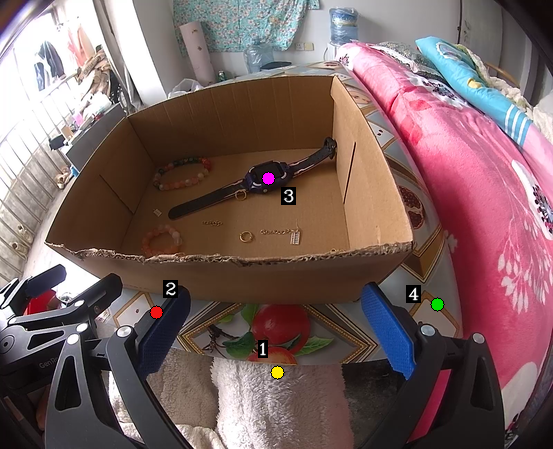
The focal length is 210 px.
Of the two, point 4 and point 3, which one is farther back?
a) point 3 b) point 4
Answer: a
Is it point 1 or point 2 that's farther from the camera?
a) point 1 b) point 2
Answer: a
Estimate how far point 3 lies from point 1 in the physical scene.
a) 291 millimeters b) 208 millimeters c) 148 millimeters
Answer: b
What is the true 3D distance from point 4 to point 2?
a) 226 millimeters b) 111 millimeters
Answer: a
